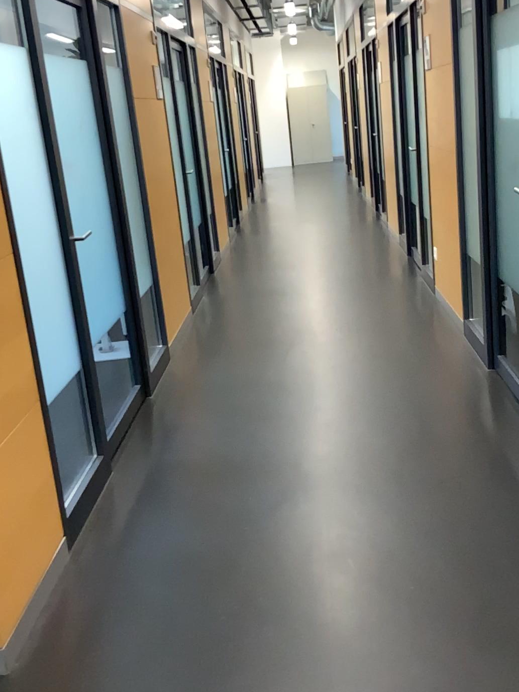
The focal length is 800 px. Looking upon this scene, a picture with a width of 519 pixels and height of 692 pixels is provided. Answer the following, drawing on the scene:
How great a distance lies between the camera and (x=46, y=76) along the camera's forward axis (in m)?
3.09

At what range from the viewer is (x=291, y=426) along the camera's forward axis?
3720 millimetres

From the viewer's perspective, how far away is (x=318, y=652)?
2.21 metres

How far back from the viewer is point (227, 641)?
230 cm

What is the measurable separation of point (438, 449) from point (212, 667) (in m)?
1.50

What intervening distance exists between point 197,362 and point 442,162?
188 centimetres

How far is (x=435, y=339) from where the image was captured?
478 centimetres

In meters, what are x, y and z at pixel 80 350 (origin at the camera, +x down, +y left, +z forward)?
(0.02, 0.74, 3.34)

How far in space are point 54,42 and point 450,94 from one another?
2251 millimetres

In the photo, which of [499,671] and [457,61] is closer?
[499,671]

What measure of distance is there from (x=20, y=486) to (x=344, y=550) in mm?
1060

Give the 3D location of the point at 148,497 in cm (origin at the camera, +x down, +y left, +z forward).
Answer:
(60, 44, 319)

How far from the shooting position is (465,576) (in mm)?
2466

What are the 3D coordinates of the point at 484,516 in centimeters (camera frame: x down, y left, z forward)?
(59, -77, 278)

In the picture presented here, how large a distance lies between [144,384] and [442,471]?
1791mm

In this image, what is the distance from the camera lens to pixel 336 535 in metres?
2.77

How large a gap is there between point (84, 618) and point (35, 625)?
143mm

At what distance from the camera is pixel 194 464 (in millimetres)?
3440

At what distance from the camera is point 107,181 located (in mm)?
4026
